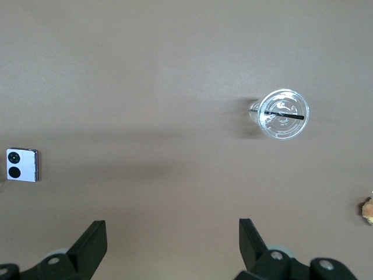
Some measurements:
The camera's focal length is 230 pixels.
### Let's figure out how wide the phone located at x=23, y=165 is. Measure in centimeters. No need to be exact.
8 centimetres, roughly.

